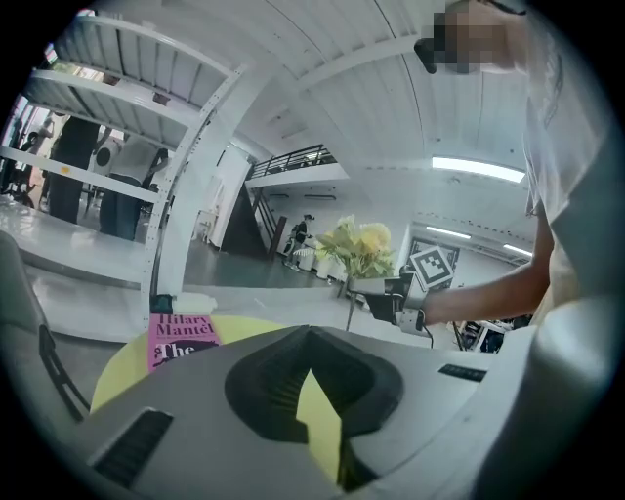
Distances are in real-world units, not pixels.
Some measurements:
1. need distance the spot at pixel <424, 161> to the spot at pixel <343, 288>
3.26 metres
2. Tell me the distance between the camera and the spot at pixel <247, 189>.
5.90 metres
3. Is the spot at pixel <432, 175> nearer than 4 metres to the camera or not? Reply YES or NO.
YES
